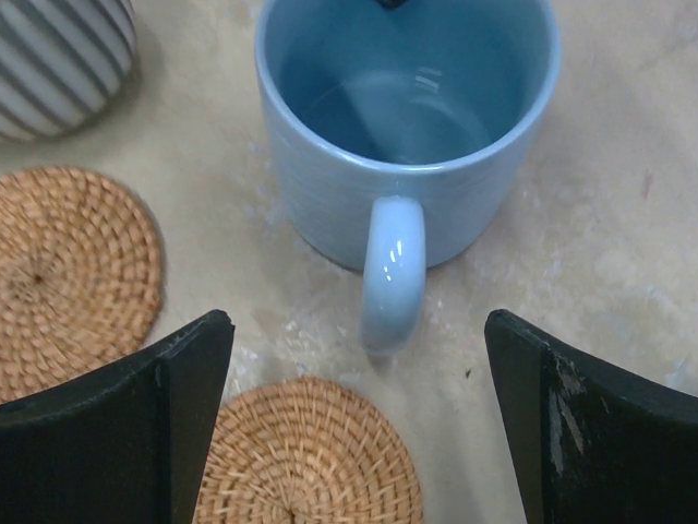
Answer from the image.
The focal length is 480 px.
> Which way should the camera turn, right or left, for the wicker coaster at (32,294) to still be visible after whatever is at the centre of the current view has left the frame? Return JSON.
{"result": "left"}
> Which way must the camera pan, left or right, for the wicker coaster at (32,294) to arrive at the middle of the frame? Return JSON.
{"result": "left"}
